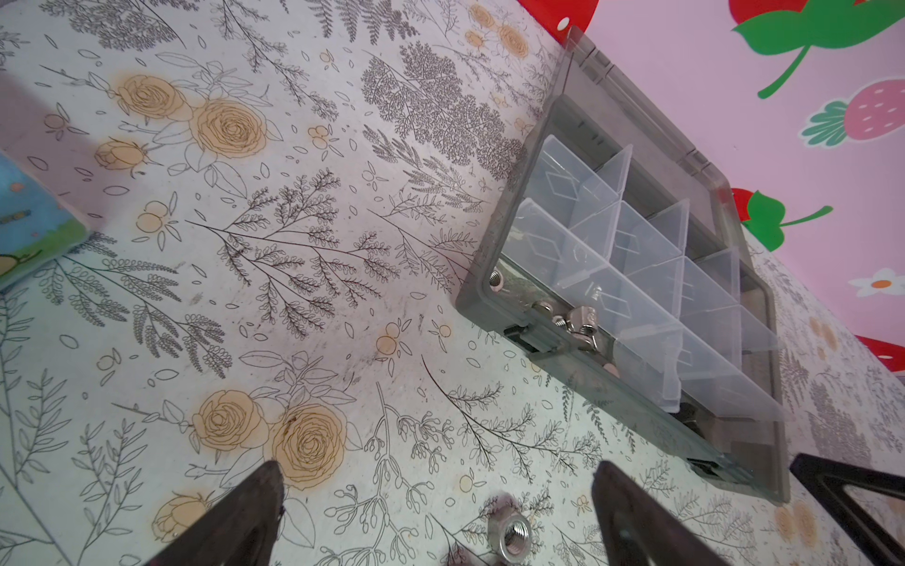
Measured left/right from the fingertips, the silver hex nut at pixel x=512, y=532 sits 4.6 centimetres to the right.
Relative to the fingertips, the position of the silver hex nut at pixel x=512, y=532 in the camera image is lower.
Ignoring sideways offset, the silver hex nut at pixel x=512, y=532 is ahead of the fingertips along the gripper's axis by 5.1 centimetres.
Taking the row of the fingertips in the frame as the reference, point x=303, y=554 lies below it.
